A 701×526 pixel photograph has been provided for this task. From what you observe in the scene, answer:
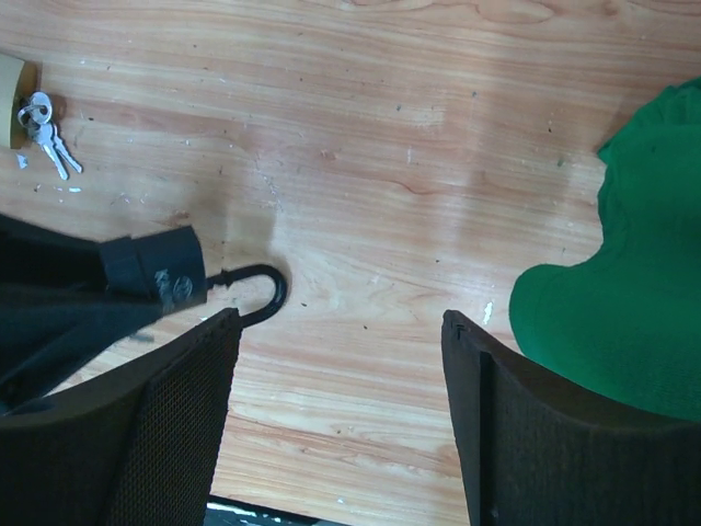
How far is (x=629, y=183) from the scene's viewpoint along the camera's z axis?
179 mm

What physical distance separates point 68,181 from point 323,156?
178 mm

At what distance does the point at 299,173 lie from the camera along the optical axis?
30.3cm

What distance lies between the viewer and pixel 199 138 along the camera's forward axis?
1.006ft

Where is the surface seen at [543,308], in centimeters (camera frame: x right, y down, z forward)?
(7.1, 1.7, 17.0)

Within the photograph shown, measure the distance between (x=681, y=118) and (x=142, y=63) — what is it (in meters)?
0.297

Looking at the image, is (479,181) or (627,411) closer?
(627,411)

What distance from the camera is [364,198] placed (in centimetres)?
30.1

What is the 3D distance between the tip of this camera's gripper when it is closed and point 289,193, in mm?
173

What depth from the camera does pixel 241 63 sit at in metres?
0.294

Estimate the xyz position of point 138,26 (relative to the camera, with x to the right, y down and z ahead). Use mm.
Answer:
(-134, -149, 298)

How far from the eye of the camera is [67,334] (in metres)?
0.217

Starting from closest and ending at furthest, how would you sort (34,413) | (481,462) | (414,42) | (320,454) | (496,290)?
(34,413) → (481,462) → (414,42) → (496,290) → (320,454)

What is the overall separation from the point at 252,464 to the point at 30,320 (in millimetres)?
206

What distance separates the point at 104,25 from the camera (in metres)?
0.300

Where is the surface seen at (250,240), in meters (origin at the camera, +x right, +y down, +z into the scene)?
(-0.067, -0.015, 0.316)

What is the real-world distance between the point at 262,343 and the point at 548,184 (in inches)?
8.44

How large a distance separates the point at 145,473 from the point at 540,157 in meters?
0.271

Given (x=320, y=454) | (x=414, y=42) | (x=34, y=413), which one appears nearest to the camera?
(x=34, y=413)

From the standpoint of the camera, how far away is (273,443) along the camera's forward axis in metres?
0.343

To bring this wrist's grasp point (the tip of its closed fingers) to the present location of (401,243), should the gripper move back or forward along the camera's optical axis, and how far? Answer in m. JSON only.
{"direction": "forward", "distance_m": 0.155}

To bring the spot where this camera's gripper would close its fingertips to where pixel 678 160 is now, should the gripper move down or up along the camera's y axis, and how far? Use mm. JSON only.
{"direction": "up", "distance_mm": 53}

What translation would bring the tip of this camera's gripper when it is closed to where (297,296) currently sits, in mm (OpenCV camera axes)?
(-33, 4, 170)

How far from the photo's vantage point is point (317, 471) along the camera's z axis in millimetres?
343

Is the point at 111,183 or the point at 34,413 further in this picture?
the point at 111,183

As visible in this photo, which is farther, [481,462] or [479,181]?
[479,181]

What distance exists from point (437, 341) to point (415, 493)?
0.381 ft
